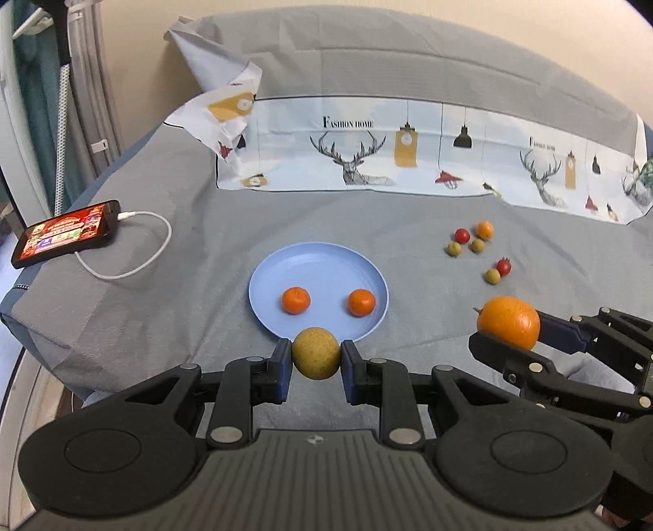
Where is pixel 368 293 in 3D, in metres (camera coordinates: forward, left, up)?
(0.414, -0.069, -0.029)

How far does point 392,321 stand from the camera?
42.0 cm

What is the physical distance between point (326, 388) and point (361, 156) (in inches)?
23.69

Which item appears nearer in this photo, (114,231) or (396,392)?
(396,392)

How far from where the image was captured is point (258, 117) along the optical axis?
2.190ft

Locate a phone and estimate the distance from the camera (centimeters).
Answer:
(65, 233), 26.4 centimeters

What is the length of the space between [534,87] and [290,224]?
823 millimetres

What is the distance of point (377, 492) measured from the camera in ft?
0.143

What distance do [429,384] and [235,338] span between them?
0.327 metres

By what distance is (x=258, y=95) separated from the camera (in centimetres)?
63.4

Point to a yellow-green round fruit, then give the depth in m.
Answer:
(316,353), 0.129 m

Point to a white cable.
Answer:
[160,250]

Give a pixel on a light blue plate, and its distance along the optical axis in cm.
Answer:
(285, 269), 47.0 cm

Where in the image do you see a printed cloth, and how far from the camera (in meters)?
(408, 159), 0.745 meters

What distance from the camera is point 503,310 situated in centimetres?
14.7

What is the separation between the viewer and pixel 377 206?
2.035 feet

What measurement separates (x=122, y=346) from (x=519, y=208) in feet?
2.826

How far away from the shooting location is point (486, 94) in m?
0.622

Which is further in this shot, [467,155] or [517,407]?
[467,155]

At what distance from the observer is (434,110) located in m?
0.662

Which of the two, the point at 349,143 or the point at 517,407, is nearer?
the point at 517,407

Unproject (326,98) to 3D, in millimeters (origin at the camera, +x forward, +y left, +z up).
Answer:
(651, -19, 422)
